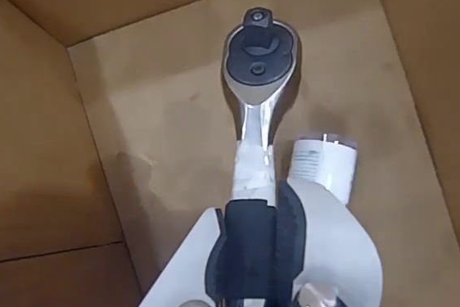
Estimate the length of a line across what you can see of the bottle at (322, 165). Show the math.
Physical span: about 3.8 cm
Endpoints: (291, 160), (354, 172)
Span in the image = sqrt((354 - 291)^2 + (172 - 160)^2) = 64 px
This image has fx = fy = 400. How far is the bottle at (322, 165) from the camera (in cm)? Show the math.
Depth = focal length * physical span / span in the image = 400 * 3.8 / 64 = 23.8 cm
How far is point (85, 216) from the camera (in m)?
0.226
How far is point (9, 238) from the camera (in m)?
0.159
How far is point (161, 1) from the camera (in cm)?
25.1
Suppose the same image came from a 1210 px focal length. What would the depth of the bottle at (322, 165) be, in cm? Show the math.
Depth = focal length * physical span / span in the image = 1210 * 3.8 / 64 = 71.8 cm
